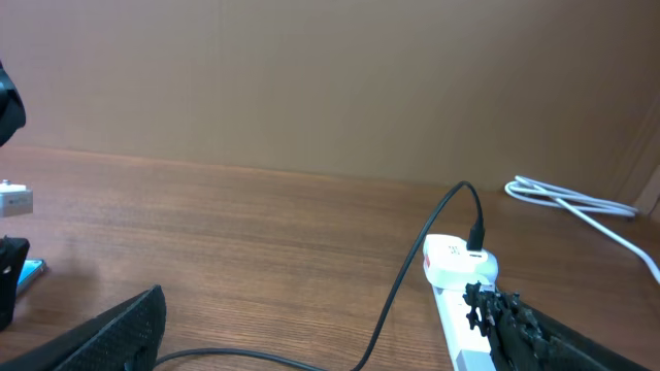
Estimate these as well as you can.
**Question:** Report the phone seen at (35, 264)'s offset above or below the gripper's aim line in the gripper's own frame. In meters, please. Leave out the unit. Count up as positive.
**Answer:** -0.151

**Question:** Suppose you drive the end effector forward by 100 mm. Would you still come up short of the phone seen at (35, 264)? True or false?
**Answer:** True

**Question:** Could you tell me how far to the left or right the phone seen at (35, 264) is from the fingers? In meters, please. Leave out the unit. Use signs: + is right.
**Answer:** -0.309

